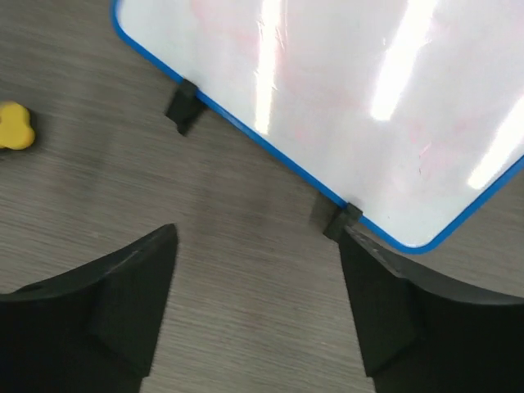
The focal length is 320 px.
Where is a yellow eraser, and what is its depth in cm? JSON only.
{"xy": [17, 134], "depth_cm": 25.1}
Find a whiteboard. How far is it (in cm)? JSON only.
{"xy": [388, 100], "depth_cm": 21.5}
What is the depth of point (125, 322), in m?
0.089
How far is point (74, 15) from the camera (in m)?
0.281
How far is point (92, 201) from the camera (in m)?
0.266
